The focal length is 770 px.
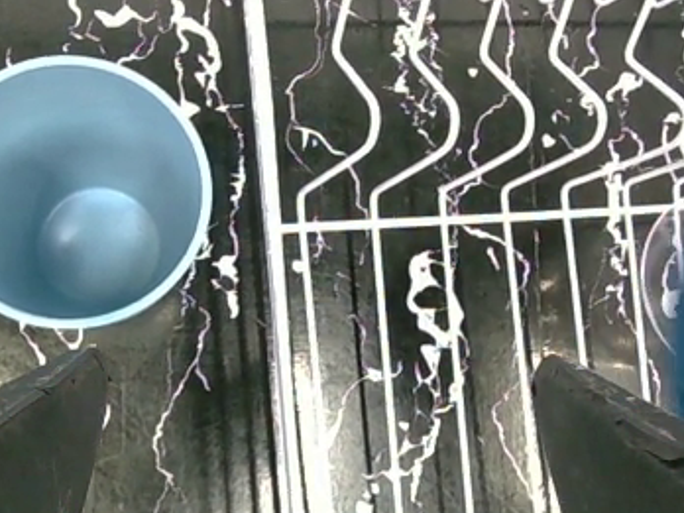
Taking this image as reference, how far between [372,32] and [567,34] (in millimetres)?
100

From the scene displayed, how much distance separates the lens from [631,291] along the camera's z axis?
14.50 inches

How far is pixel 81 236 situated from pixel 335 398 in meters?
0.12

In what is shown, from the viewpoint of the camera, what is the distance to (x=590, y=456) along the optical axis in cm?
12.0

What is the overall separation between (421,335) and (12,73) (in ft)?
0.65

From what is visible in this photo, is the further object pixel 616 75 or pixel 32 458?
pixel 616 75

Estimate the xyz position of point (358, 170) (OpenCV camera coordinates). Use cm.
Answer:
(0.7, -3.9, 34.6)

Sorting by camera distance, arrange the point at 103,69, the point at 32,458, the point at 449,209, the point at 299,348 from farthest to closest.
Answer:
the point at 449,209 > the point at 299,348 > the point at 103,69 > the point at 32,458

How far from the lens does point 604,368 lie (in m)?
0.36

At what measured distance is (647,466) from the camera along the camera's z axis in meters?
0.10

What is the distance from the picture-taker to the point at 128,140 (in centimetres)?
26.8

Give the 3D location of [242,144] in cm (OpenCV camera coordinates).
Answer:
(-4.3, -4.9, 33.5)

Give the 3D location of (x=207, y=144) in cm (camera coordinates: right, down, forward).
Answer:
(-5.8, -4.8, 33.1)

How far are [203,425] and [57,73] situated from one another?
15.5cm

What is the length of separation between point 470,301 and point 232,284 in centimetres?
10.8

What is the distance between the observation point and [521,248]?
358 millimetres

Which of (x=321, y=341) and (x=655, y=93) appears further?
(x=655, y=93)

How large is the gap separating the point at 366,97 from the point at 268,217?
74 millimetres

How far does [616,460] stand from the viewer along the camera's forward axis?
4.33 inches

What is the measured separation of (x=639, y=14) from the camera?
392 millimetres

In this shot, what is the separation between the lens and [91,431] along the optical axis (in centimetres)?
13.9

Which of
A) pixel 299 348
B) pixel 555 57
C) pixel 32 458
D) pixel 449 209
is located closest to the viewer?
pixel 32 458

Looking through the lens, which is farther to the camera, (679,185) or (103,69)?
(679,185)
